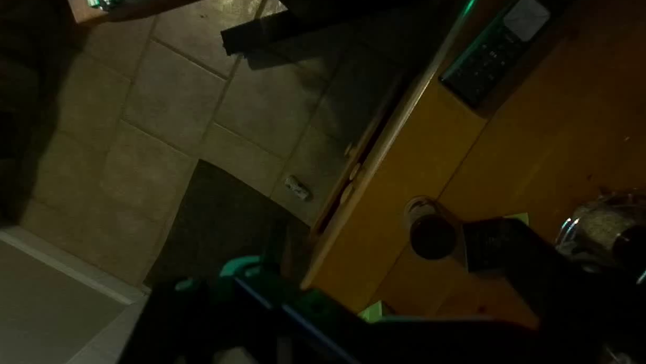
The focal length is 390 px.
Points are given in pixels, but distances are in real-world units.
[INFO] pixel <398, 136> ↔ pixel <32, 118> distance: 5.4ft
[INFO] depth reading for pixel <415, 300>: 1.7ft
[INFO] d_depth(pixel <230, 55>, pixel <398, 136>): 2.5ft
[INFO] pixel <5, 201> distance from lens: 5.4ft
